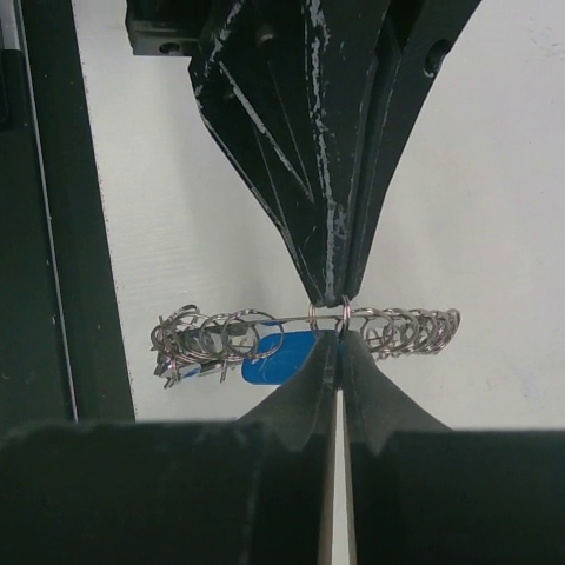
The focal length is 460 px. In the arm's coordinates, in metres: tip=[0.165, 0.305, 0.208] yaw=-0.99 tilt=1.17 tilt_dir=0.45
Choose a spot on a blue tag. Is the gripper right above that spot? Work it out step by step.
Blue tag: at (273, 370)
Going straight down, the gripper lands at: (265, 382)
Error right in the picture ≈ -0.017 m
Error up in the picture ≈ -0.007 m (measured parallel to the ground, though from here the point appears above the landing spot)
Picture right, in the arm's axes = (cos(yaw), sin(yaw)) = (cos(-0.99), sin(-0.99)) = (0.549, -0.836)
Picture up, in the arm's axes = (-sin(yaw), cos(yaw)) = (0.836, 0.549)
Move = error right * picture right + error up * picture up = -0.017 * (0.549, -0.836) + (-0.007) * (0.836, 0.549) = (-0.015, 0.010) m
Target = tip + move = (0.165, 0.305) + (-0.015, 0.010) = (0.150, 0.315) m
Length of the move = sqrt((-0.015)^2 + 0.010^2) = 0.018 m
Lined up (within 0.02 m)? 0.018 < 0.02, so yes
